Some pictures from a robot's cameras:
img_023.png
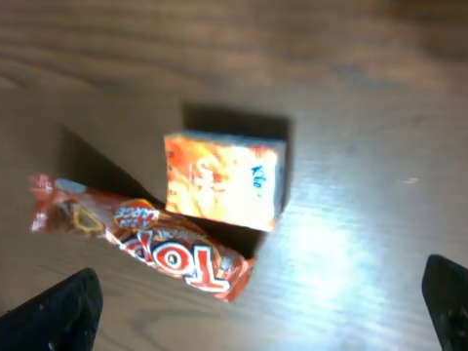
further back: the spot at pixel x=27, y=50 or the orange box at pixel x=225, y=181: The spot at pixel x=27, y=50.
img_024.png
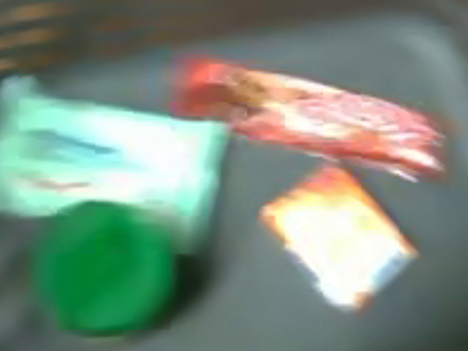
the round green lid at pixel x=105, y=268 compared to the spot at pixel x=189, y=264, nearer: The round green lid at pixel x=105, y=268.
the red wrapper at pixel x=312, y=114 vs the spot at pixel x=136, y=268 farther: The red wrapper at pixel x=312, y=114.
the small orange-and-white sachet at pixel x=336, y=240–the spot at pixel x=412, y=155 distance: 0.083 m.
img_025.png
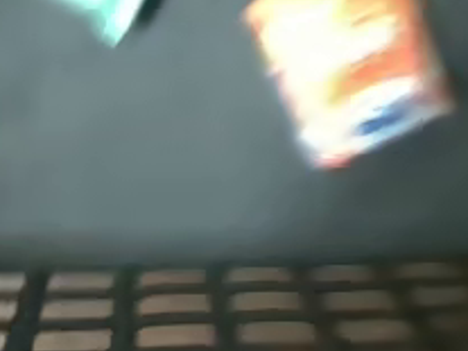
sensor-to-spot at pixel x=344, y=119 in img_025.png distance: 0.284 m.
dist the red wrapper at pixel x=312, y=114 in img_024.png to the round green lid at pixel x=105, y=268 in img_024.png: 0.184 m.
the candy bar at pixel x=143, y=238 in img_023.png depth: 0.233 m.
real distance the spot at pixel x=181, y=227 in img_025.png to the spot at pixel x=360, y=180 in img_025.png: 0.079 m.
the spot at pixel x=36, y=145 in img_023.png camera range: 0.268 m.
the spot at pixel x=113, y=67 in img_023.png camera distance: 0.220 m.
